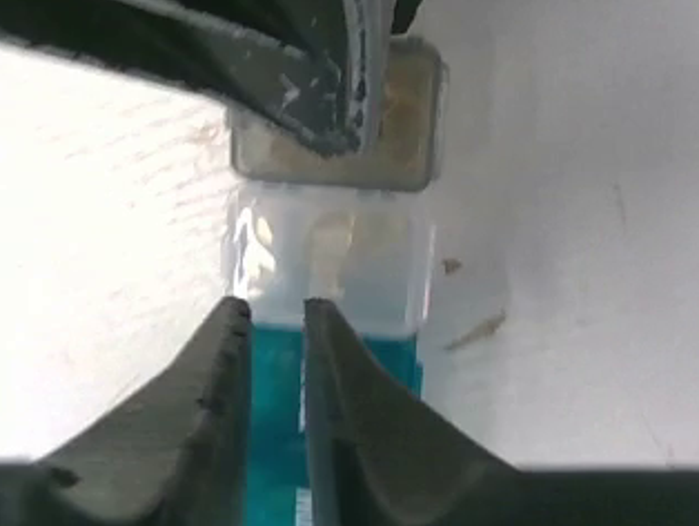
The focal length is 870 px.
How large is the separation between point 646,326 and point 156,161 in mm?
111

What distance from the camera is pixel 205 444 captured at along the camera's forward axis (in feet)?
0.280

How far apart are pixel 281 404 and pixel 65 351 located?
0.058 metres

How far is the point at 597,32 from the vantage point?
0.171m

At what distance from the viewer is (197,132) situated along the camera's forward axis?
18.6 cm

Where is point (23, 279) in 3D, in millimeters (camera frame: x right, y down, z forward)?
(-78, 4, 202)

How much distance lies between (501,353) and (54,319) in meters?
0.104

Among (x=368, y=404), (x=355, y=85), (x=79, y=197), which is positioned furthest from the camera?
(x=79, y=197)

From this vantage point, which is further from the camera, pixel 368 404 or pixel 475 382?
pixel 475 382

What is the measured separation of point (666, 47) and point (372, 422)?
11.4 centimetres

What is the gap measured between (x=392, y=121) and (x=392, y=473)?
0.336 feet

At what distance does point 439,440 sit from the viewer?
3.49 inches

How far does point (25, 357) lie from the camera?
0.208m

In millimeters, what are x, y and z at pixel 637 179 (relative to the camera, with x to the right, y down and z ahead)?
(58, -17, 179)

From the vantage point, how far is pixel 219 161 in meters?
0.188

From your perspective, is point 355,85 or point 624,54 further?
point 624,54

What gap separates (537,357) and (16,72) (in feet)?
0.430

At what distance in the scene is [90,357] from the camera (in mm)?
206

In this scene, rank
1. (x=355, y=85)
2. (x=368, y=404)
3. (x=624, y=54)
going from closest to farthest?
(x=368, y=404)
(x=355, y=85)
(x=624, y=54)

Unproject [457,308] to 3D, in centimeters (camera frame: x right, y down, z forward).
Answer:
(2.3, 1.0, 19.2)

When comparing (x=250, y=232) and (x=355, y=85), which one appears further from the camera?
(x=250, y=232)

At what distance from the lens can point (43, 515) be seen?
0.124 feet

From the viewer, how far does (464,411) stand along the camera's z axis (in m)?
0.199
